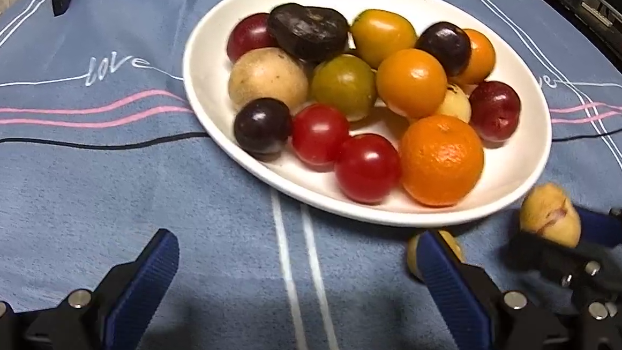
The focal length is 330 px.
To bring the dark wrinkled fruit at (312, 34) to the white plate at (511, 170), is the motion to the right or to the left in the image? right
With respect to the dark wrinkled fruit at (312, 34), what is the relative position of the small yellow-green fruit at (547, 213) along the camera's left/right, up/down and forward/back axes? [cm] right 11.1, then down 9.1, then back 4.9
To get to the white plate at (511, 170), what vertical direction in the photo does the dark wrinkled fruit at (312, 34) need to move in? down
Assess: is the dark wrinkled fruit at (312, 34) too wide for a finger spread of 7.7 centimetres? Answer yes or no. no
